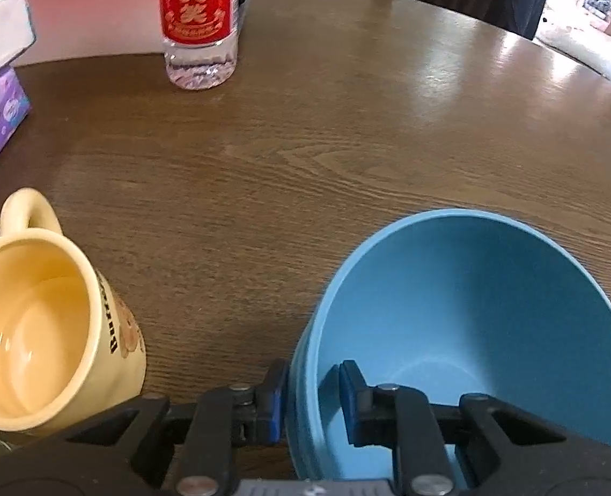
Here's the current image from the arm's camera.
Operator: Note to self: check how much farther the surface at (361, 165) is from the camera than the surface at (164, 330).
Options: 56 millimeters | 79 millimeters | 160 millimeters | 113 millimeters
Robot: 79 millimeters
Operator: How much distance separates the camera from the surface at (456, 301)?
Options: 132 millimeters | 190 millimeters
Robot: 190 millimeters
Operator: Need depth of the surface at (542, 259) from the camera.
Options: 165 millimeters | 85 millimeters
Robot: 165 millimeters
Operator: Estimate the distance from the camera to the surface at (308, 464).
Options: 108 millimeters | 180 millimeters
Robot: 108 millimeters
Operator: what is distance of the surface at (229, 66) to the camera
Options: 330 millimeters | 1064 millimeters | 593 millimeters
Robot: 330 millimeters
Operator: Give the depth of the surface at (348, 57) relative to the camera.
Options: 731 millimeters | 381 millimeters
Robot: 381 millimeters
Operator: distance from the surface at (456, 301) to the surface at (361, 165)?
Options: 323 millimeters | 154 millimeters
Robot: 154 millimeters
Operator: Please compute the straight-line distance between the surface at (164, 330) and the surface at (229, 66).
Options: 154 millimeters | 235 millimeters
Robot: 235 millimeters
